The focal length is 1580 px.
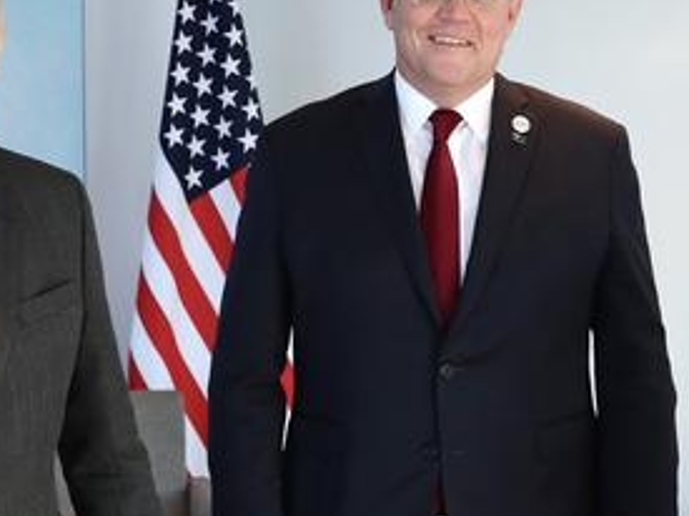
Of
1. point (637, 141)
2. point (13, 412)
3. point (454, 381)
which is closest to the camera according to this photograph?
point (13, 412)

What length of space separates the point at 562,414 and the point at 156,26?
10.6 ft

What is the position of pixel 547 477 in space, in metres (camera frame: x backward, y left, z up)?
(-2.32, -0.30, -0.33)

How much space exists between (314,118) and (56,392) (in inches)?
27.0

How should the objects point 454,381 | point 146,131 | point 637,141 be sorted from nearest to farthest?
point 454,381, point 637,141, point 146,131

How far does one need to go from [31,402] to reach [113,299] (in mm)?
3311

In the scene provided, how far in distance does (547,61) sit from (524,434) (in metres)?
2.31

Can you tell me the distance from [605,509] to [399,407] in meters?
0.36

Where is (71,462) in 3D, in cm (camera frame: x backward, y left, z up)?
(-213, 37, -28)

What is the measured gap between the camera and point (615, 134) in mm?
2412

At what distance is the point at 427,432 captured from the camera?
2277 millimetres

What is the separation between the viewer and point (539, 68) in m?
4.46

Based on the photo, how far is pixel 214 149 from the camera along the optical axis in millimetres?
4746

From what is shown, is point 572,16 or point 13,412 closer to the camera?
point 13,412

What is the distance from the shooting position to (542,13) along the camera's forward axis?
4.43 meters

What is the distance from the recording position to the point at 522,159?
91.6 inches

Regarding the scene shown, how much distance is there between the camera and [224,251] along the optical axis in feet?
15.6

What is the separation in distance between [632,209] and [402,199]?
1.20 ft

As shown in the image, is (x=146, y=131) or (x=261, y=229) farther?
(x=146, y=131)

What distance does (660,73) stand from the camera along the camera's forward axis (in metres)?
4.18

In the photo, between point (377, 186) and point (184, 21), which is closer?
point (377, 186)

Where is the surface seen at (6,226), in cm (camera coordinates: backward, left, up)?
(-195, 41, 4)

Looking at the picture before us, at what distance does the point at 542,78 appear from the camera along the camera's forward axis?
4450mm
